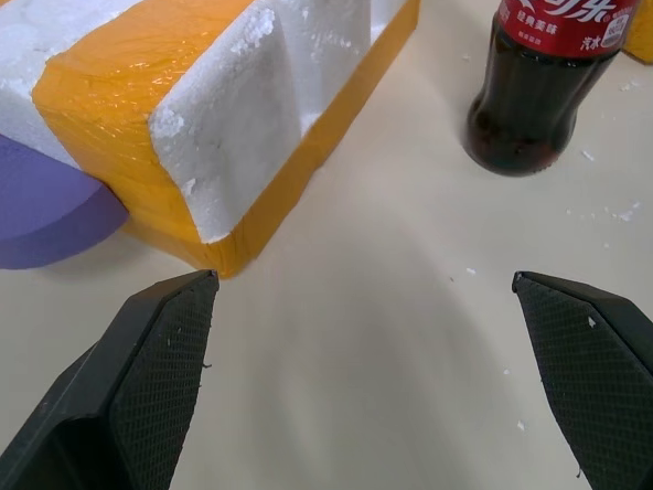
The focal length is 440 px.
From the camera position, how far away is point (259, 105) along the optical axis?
0.171 meters

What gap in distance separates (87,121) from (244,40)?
0.060 metres

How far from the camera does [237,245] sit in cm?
19.7

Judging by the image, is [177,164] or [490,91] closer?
[177,164]

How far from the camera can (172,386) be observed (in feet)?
0.242

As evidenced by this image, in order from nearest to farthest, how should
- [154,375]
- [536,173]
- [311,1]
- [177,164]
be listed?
[154,375] → [177,164] → [311,1] → [536,173]

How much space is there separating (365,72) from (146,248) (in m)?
0.155

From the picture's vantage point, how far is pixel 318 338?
0.617ft

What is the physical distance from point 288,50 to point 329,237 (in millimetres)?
86

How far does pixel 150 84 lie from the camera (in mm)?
138

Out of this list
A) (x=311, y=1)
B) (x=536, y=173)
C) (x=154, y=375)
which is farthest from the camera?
(x=536, y=173)

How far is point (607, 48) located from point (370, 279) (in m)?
0.134

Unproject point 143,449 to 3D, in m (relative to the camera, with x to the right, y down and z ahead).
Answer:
(-0.027, 0.030, 0.063)

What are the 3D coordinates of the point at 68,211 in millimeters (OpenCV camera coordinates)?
(-96, -13, 162)

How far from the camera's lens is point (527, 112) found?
205 millimetres

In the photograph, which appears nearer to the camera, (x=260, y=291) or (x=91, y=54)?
(x=91, y=54)

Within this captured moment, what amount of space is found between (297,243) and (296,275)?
1.8 centimetres

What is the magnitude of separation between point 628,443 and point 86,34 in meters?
0.191

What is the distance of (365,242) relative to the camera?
213mm

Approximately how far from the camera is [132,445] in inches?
2.38

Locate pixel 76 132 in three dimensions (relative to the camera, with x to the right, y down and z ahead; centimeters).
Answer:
(-8.5, -3.8, 14.7)

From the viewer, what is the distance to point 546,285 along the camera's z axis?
3.53 inches

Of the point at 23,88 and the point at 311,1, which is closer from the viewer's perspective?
the point at 23,88
